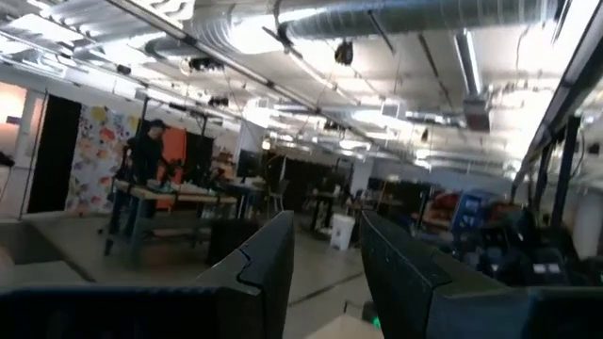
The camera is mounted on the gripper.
### What is the true 3D distance from the spot at [417, 313] to the spot at [146, 183]? A rough figure will do. Don't use digits.
four hundred four centimetres

### how far is it the spot at [514, 89] to the spot at [261, 75]
A rough figure will do. Don't use digits.
three hundred twenty-one centimetres

### How much distance lies between the spot at [163, 101] and the spot at [307, 200], point to point? A rough figure will do. Don't use digits.
two hundred ninety-six centimetres

